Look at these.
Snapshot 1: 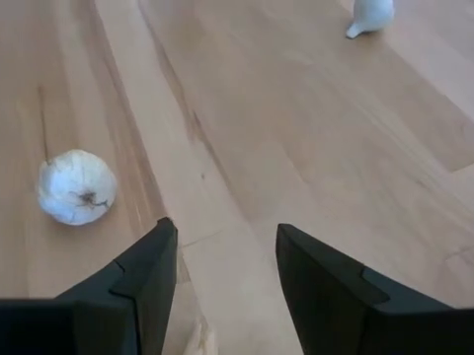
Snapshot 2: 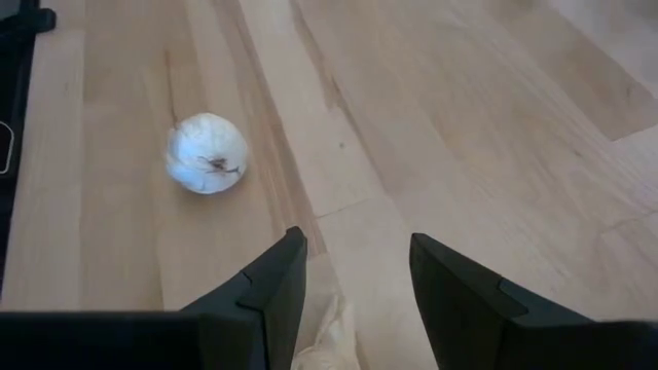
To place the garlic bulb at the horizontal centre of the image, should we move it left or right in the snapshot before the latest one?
right

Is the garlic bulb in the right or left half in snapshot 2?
left

